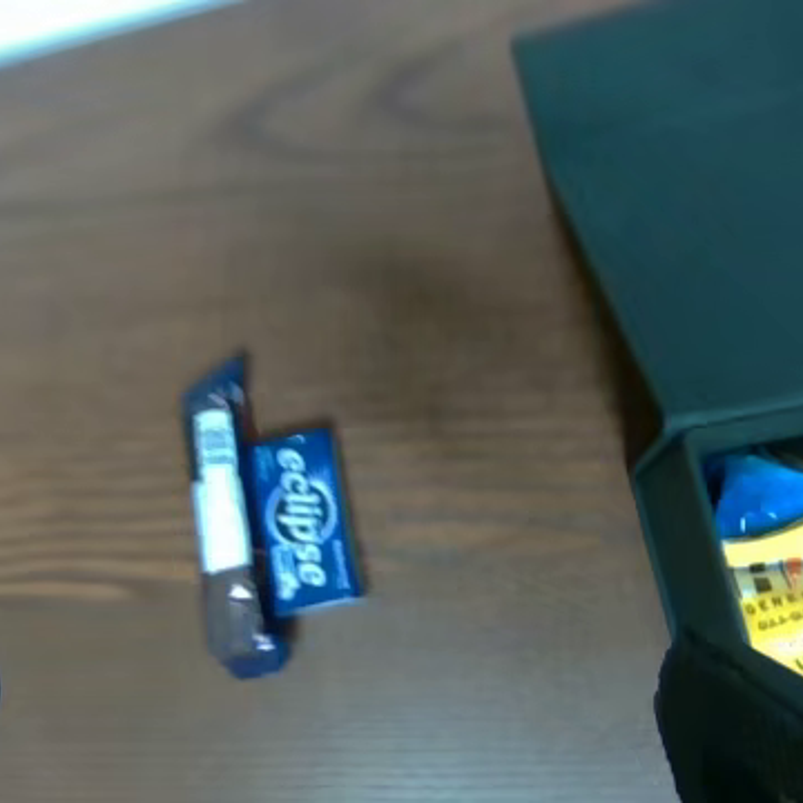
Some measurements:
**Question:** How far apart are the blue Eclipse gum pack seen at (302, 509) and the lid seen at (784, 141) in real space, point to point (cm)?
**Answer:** 27.5 cm

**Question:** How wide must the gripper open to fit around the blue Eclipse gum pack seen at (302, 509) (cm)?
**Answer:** 3.8 cm

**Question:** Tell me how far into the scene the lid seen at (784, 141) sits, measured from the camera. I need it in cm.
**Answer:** 32.7 cm

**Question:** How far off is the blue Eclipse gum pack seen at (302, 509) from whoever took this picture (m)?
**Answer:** 0.322 m

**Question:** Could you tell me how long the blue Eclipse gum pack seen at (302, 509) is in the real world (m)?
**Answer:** 0.076 m

